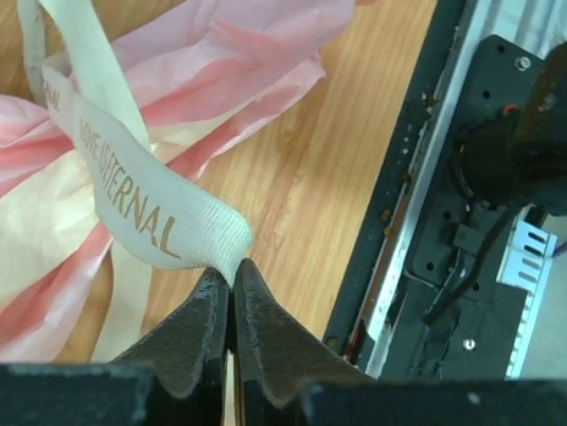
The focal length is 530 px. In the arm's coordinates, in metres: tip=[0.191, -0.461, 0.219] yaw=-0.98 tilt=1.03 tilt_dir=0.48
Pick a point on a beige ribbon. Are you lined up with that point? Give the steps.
Beige ribbon: pixel (131, 194)
Spot straight below the gripper: (174, 269)
Gap right in the picture ≈ -0.028 m
Gap up in the picture ≈ 0.021 m
Picture right, in the arm's axes = (cos(yaw), sin(yaw)) = (cos(-0.98), sin(-0.98)) = (0.557, -0.830)
Picture up, in the arm's axes = (-sin(yaw), cos(yaw)) = (0.830, 0.557)
Move = gap right * picture right + gap up * picture up = -0.028 * (0.557, -0.830) + 0.021 * (0.830, 0.557) = (0.002, 0.035) m
New position = tip + move = (0.191, -0.461) + (0.002, 0.035) = (0.193, -0.426) m
Distance to move = sqrt(0.002^2 + 0.035^2) = 0.035 m
Lined up (within 0.02 m)? 0.035 >= 0.02, so no
